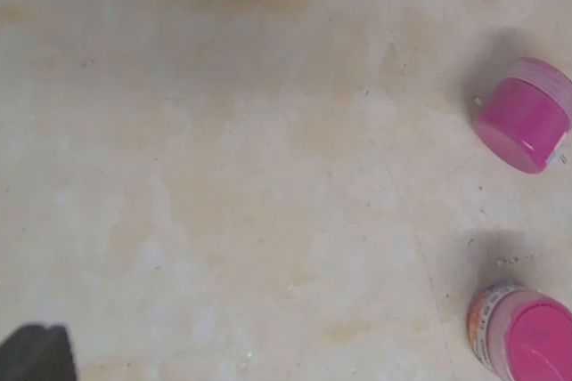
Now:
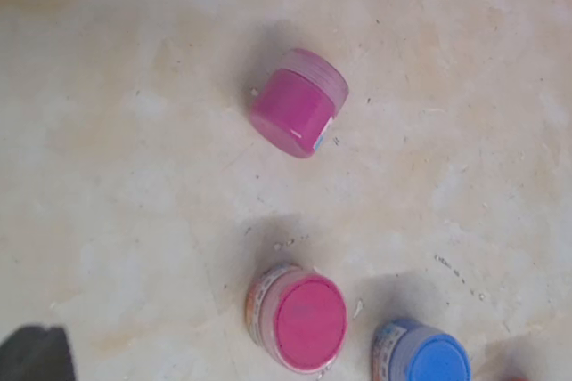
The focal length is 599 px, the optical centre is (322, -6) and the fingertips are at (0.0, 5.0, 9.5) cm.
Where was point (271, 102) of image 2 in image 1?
[499, 111]
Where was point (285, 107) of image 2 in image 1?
[516, 117]
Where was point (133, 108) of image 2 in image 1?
[362, 107]
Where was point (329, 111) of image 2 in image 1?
[563, 125]
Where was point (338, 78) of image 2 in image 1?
out of view
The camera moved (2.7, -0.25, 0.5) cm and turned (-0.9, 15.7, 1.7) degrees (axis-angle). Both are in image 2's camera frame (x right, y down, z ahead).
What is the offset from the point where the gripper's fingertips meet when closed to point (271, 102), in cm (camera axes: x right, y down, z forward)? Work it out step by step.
Match in image 1: (499, 111)
Lens distortion: small
With the camera's turn undone = (499, 111) rotated by (0.9, -15.7, -1.7) degrees = (333, 94)
Disparity in x = 333 - 271 = 62 px
Pixels from centre = 333 - 322 = 11 px
Depth = (focal length * move right - pixels from centre * move ahead) / disparity = (599 * 2.7 - 11 * 0.5) / 62 = (1617.3 - 5.5) / 62 = 1611.8 / 62 = 26.0 cm
Right of the camera ≈ -2.2 cm
Down from the camera ≈ 4.4 cm
Offset = (right, down, depth) - fingertips = (-2.2, 4.4, 26.0) - (0.0, 5.0, 9.5) = (-2.2, -0.6, 16.5) cm
Between the fingers? no
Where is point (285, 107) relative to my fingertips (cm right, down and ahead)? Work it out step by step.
Match in image 1: (516, 117)
Lens distortion: small
With the camera's turn undone = (516, 117) rotated by (0.9, -15.7, -1.7) degrees = (348, 98)
Disparity in x = 348 - 285 = 63 px
Pixels from centre = 348 - 322 = 26 px
Depth = (focal length * move right - pixels from centre * move ahead) / disparity = (599 * 2.7 - 26 * 0.5) / 63 = (1617.3 - 13) / 63 = 1604.3 / 63 = 25.5 cm
Right of the camera ≈ -1.6 cm
Down from the camera ≈ 4.5 cm
Offset = (right, down, depth) - fingertips = (-1.6, 4.5, 25.5) - (0.0, 5.0, 9.5) = (-1.6, -0.5, 16.0) cm
Between the fingers? no
